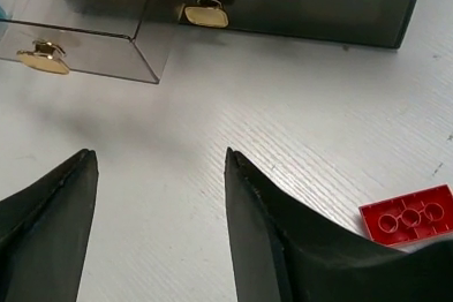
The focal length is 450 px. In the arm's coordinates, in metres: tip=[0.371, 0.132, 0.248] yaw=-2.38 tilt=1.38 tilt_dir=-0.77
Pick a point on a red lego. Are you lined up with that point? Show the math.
Red lego: pixel (417, 216)
Spot straight below the gripper: (238, 269)
Gap right in the picture ≈ 0.131 m
Gap up in the picture ≈ 0.029 m
Picture right, in the arm's axes = (cos(yaw), sin(yaw)) = (cos(-2.38), sin(-2.38)) = (-0.724, -0.690)
Picture up, in the arm's axes = (-sin(yaw), cos(yaw)) = (0.690, -0.724)
Move = gap right × picture right + gap up × picture up = 0.131 × (-0.724, -0.690) + 0.029 × (0.690, -0.724) = (-0.075, -0.111) m
New position = tip + move = (0.371, 0.132) + (-0.075, -0.111) = (0.296, 0.021) m
Distance to move = √((-0.075)² + (-0.111)²) = 0.134 m
Lined up (within 0.02 m)? 0.134 ≥ 0.02, so no
